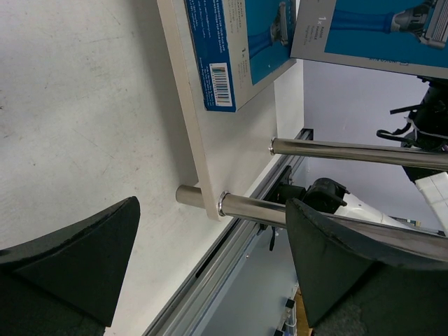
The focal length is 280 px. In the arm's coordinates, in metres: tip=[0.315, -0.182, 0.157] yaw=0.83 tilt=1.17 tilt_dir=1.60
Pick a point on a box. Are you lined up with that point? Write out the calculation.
Box: pixel (241, 36)
Going straight down, the gripper lands at: (67, 174)
Offset right in the image ≈ 0.105 m
Offset up in the image ≈ 0.114 m
Image right, in the arm's axes = (cos(yaw), sin(yaw)) = (cos(0.83), sin(0.83)) = (0.675, 0.738)
Image up, in the arm's axes = (-sin(yaw), cos(yaw)) = (-0.738, 0.675)
Move = offset right × image right + offset up × image up = 0.105 × (0.675, 0.738) + 0.114 × (-0.738, 0.675) = (-0.013, 0.154) m
Goal = tip + move = (0.315, -0.182) + (-0.013, 0.154) = (0.302, -0.028) m
Distance to move = √((-0.013)² + 0.154²) = 0.155 m
Lined up (within 0.02 m)? 0.155 ≥ 0.02, so no
